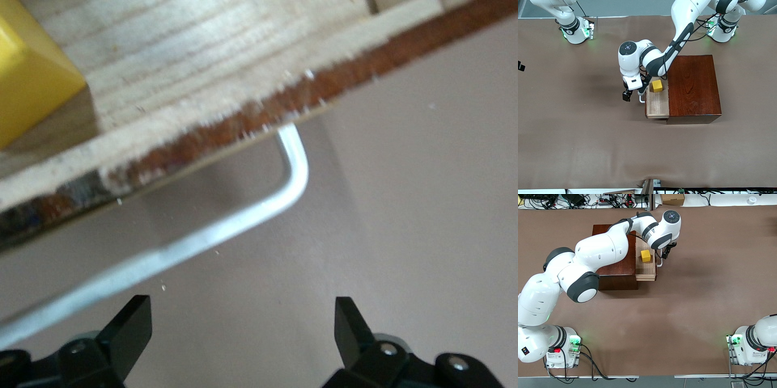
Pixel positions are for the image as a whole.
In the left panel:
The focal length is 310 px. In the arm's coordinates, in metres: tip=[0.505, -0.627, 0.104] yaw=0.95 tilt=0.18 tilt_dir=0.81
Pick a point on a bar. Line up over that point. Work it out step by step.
Bar: at (202, 241)
Going straight down, the gripper lands at: (227, 254)
Error right in the picture ≈ -0.018 m
Error up in the picture ≈ 0.047 m
Picture right, in the arm's axes = (cos(yaw), sin(yaw)) = (cos(0.95), sin(0.95)) = (0.582, 0.813)
Picture up, in the arm's axes = (-sin(yaw), cos(yaw)) = (-0.813, 0.582)
Move = error right × picture right + error up × picture up = -0.018 × (0.582, 0.813) + 0.047 × (-0.813, 0.582) = (-0.049, 0.013) m
New position = tip + move = (0.505, -0.627) + (-0.049, 0.013) = (0.456, -0.614) m
Length of the move = √((-0.049)² + 0.013²) = 0.051 m
Lined up to begin with (within 0.02 m)? 0.051 ≥ 0.02, so no
